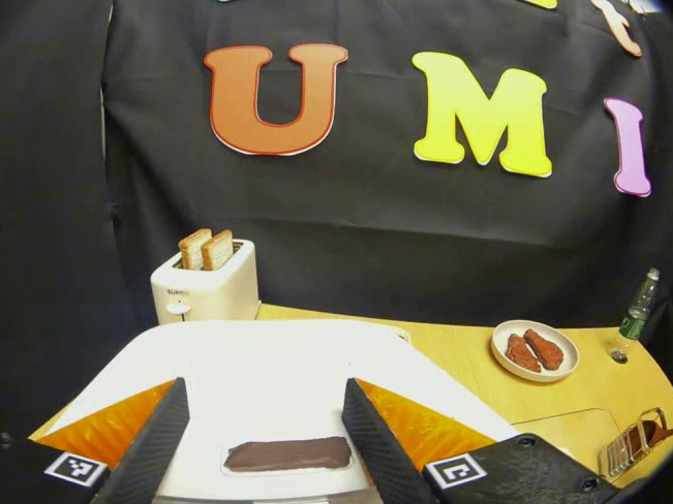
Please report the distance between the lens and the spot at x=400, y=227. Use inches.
26.1 in

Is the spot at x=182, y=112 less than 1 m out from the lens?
yes

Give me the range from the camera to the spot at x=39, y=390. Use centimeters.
46.3 cm

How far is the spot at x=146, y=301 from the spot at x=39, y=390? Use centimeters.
40.1 cm

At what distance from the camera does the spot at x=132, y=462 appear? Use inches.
2.6 in

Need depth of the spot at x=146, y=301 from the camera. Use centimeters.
71.4 cm

